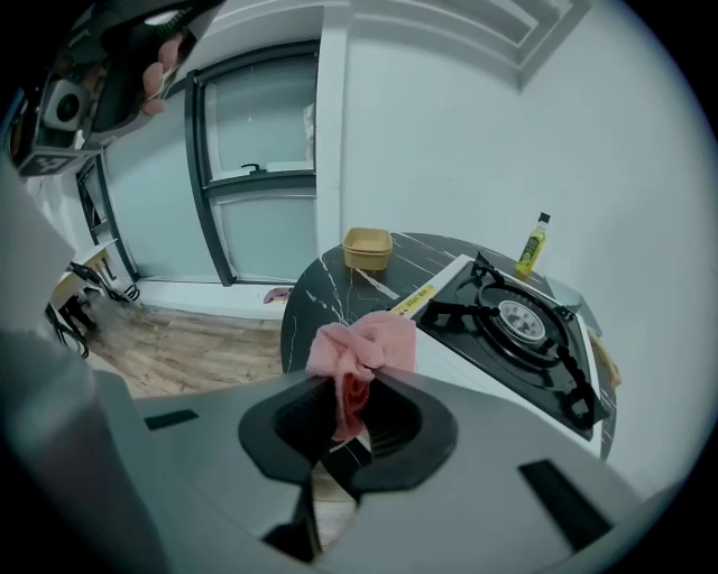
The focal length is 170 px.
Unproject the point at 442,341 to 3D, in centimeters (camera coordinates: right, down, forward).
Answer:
(7.7, 5.3, 13.7)

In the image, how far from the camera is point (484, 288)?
19.6 cm

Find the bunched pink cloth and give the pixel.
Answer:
(366,339)

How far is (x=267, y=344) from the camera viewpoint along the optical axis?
39.36 inches

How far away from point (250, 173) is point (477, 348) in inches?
53.73

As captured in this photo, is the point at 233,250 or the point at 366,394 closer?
the point at 366,394

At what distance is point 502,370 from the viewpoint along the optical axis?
10.9 centimetres

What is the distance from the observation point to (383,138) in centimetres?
62.7

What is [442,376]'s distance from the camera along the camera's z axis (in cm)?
11.0

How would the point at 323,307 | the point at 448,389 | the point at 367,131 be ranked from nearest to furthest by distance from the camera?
the point at 448,389 → the point at 323,307 → the point at 367,131

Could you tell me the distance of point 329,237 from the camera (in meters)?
0.86

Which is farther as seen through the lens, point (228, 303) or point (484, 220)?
point (228, 303)

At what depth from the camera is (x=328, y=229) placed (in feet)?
2.73

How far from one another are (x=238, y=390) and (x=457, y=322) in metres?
0.18

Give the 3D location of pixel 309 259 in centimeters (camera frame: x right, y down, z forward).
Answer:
(-37.1, -17.9, 129.0)

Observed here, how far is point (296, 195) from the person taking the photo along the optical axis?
39.89 inches

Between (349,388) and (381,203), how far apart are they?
0.86 meters

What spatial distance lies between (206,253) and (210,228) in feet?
0.96

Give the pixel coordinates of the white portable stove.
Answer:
(506,327)
